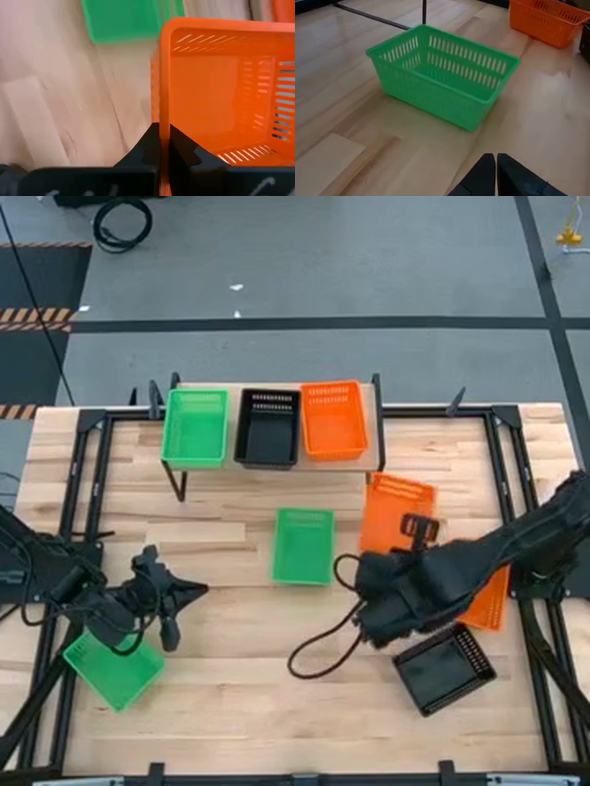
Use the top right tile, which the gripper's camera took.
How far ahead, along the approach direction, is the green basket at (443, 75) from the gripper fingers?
0.271 m
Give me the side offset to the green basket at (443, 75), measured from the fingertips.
left 0.058 m
